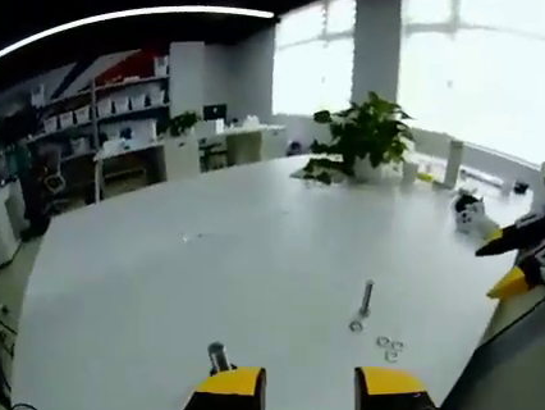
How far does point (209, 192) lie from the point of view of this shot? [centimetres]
around 95 cm
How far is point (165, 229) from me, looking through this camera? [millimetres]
around 683 mm
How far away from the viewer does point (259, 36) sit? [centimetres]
around 449 cm
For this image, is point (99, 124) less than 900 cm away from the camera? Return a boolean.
true
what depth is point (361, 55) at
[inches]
around 107 in
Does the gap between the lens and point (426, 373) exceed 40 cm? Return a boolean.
false
